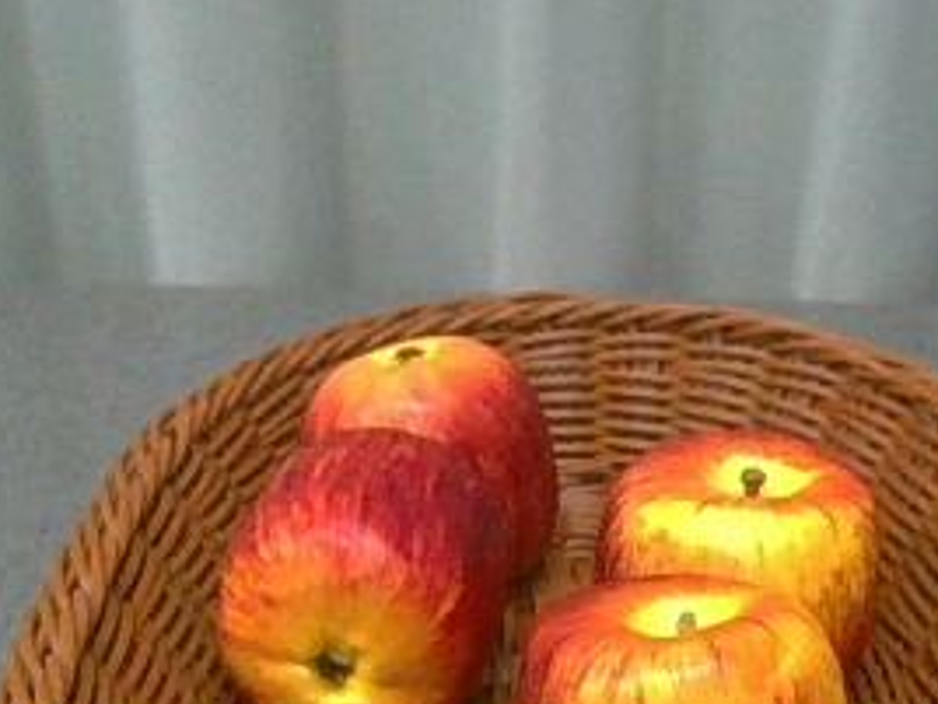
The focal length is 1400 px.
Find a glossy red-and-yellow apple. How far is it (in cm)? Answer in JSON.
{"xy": [456, 390], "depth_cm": 36.4}
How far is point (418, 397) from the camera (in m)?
0.360
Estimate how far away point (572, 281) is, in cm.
66.5
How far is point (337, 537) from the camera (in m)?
0.302
